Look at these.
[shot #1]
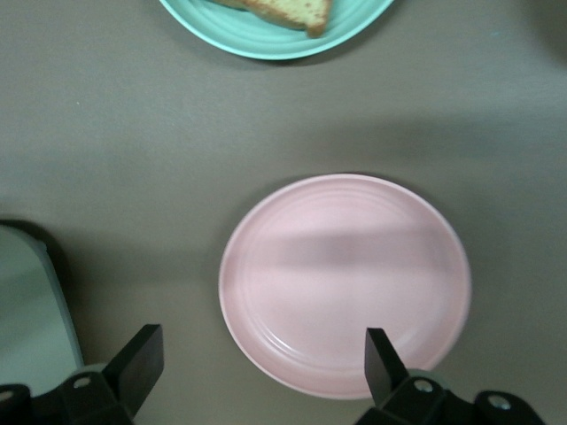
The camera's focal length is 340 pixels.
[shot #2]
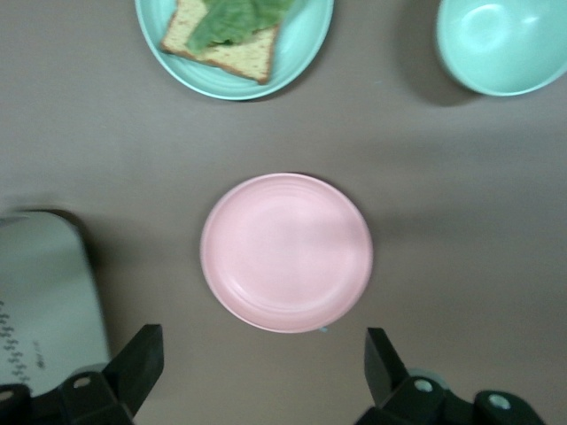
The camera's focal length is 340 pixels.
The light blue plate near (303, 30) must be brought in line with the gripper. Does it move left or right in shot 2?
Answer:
Left.
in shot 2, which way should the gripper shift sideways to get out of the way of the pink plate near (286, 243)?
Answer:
Left.
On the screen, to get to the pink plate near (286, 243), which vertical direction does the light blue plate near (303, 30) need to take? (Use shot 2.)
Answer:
Down.
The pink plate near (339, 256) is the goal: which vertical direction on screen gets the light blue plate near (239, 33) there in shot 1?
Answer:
Down.
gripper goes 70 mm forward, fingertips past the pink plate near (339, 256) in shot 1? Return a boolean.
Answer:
False
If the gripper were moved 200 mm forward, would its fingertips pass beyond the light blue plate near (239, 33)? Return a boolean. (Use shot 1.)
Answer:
True
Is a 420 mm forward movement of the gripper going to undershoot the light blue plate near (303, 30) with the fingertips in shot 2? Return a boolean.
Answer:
False
